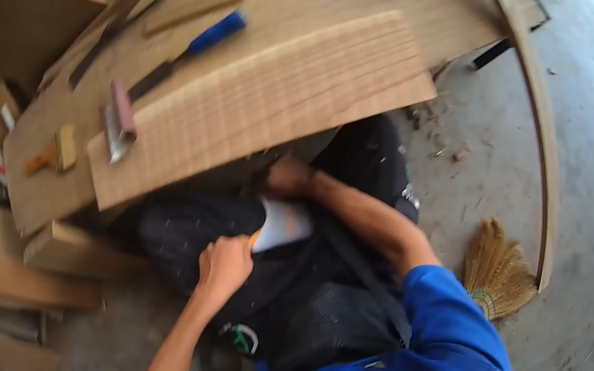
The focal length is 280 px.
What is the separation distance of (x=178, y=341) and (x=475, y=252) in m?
0.625

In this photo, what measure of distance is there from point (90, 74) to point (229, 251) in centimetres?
38.5

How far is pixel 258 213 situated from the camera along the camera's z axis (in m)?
0.459

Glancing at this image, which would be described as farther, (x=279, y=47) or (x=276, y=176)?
(x=276, y=176)

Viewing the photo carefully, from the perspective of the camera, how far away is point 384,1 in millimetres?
318

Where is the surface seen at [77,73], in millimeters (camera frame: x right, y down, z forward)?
(-389, -201, 351)

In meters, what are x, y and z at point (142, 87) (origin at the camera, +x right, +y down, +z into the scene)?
(-0.222, -0.143, 0.340)

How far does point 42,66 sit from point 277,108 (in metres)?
0.672

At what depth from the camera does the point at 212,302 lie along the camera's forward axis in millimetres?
324

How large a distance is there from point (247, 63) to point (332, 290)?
1.008 feet

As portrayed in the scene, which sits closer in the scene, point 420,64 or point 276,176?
point 420,64

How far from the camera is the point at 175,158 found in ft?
1.116

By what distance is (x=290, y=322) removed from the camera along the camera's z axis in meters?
0.309

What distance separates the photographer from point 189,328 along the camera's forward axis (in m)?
0.298

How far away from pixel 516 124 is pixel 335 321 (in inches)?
26.21

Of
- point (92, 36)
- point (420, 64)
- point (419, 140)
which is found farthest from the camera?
point (419, 140)

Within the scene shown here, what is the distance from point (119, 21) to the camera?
12.63 inches

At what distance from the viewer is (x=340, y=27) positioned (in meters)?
0.320

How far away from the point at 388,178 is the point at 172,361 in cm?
40.9

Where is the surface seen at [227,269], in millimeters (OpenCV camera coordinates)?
(-90, 113, 352)

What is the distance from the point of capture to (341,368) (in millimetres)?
256

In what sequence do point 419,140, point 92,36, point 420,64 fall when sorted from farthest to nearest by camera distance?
1. point 419,140
2. point 92,36
3. point 420,64
